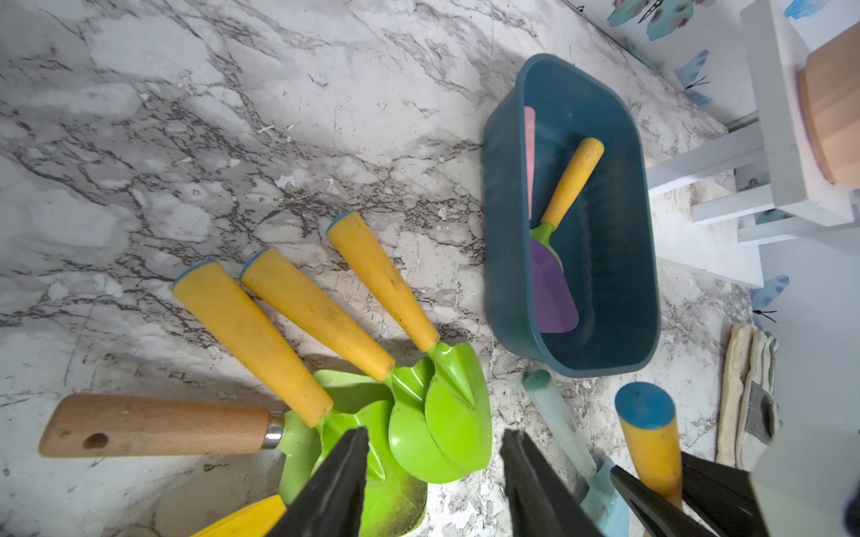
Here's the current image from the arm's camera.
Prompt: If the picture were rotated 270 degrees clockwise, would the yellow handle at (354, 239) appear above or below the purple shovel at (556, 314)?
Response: below

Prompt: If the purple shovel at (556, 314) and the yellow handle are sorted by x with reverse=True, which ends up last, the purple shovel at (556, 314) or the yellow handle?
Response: the yellow handle

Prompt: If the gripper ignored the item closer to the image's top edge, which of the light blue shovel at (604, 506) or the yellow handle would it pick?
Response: the light blue shovel

